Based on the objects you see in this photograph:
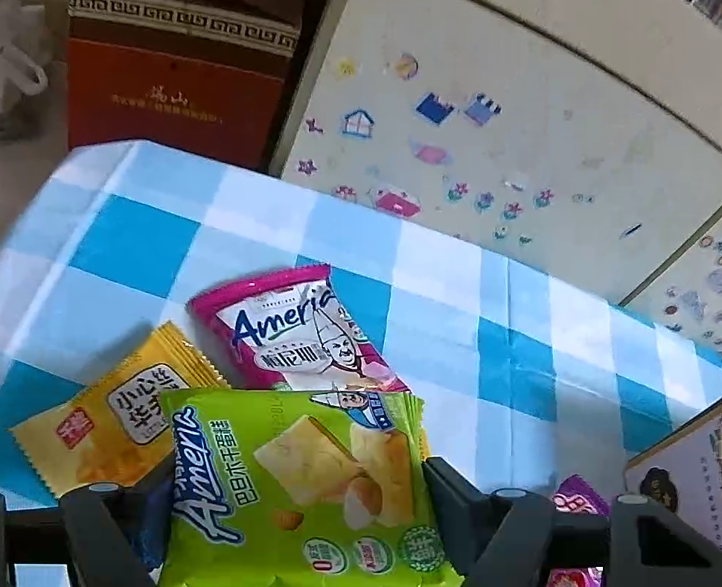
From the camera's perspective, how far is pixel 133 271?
0.248 m

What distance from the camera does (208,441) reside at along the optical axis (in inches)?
4.86

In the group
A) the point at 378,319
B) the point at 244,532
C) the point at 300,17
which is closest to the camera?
the point at 244,532

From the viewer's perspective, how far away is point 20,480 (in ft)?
0.571

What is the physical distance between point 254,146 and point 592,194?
321 mm

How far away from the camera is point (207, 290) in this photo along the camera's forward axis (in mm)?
257

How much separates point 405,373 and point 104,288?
5.92 inches

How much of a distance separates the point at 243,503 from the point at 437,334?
7.44 inches

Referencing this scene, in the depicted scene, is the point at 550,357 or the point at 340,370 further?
the point at 550,357

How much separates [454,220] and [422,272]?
4.4cm

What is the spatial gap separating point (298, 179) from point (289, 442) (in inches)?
8.52

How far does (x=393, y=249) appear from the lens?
31.7cm

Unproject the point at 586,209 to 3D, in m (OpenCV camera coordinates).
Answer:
(0.138, -0.052, 0.316)

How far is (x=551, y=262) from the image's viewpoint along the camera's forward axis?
35.2 centimetres

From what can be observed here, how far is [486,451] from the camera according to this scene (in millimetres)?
260

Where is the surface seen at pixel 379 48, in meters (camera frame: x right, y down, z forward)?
(0.011, -0.120, 0.252)

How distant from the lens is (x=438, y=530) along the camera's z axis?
0.408ft

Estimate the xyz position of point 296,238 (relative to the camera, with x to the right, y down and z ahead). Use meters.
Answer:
(-0.034, -0.030, 0.296)

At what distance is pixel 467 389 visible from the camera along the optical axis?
27.8 centimetres

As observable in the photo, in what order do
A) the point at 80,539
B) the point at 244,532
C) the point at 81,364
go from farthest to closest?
the point at 81,364, the point at 244,532, the point at 80,539

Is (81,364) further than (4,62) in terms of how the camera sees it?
No

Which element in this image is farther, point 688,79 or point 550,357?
point 550,357

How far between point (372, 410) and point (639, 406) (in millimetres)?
262
